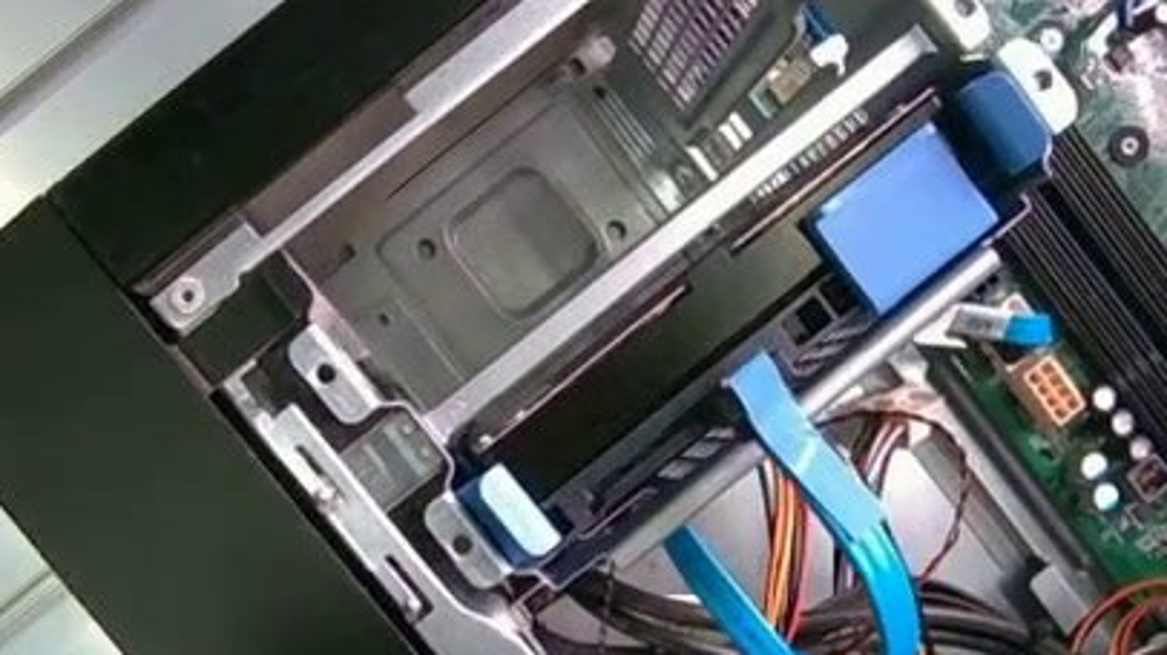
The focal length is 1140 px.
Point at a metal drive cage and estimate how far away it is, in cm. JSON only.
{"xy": [501, 242], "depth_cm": 34.2}
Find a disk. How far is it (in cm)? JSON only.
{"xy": [688, 461], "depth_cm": 19.9}
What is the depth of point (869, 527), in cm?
18.3
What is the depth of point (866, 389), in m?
0.348
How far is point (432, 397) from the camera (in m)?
0.342
